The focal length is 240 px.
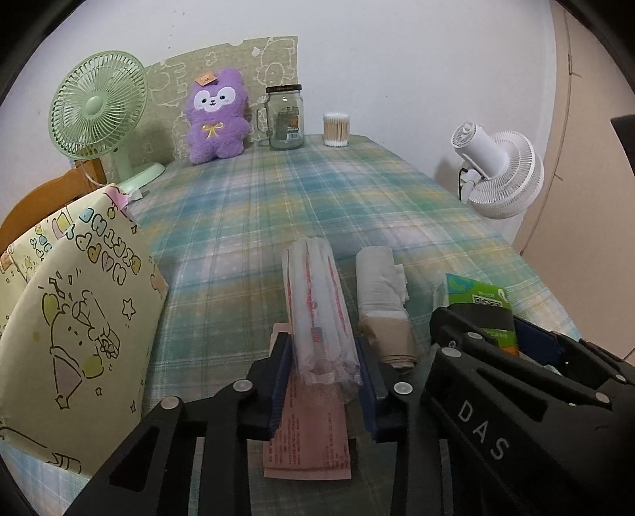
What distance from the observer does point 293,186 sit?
304mm

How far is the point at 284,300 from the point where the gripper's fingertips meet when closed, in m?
0.05

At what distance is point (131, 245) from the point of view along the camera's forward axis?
0.392 ft

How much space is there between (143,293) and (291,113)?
1.418 ft

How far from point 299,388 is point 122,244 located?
0.428 ft

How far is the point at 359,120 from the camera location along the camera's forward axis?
0.53 meters

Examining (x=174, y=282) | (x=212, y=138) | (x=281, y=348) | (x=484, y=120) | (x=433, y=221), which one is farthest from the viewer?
(x=484, y=120)

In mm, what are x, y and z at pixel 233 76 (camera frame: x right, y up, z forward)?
(-188, 438, 368)

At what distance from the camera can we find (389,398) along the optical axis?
0.237 ft

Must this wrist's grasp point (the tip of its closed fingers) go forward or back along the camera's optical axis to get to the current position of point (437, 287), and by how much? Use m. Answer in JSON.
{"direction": "forward", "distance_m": 0.031}

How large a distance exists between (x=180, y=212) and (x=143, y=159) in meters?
0.40

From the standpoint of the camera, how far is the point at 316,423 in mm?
99

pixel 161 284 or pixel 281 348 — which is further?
pixel 161 284

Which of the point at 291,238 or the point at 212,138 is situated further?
the point at 212,138

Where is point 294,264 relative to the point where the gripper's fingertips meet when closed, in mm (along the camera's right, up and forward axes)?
(-15, 43, 14)

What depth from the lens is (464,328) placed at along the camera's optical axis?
0.10 meters

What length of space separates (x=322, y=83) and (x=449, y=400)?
0.64 m

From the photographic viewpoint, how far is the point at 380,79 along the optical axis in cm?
45.5

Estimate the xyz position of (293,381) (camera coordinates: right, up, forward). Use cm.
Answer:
(-1.3, -5.1, 11.3)

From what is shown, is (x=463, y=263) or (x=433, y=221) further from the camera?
(x=433, y=221)

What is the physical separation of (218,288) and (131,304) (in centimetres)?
7.1

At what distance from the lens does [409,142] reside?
1.946ft

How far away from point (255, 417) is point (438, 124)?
796 millimetres

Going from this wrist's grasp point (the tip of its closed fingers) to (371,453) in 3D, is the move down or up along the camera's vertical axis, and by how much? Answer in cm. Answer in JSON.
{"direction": "down", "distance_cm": 5.0}

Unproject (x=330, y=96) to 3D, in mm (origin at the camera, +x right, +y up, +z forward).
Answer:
(25, 442, 476)

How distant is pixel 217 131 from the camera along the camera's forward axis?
39.2cm

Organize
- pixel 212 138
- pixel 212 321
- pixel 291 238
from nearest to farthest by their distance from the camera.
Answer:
pixel 212 321 < pixel 291 238 < pixel 212 138
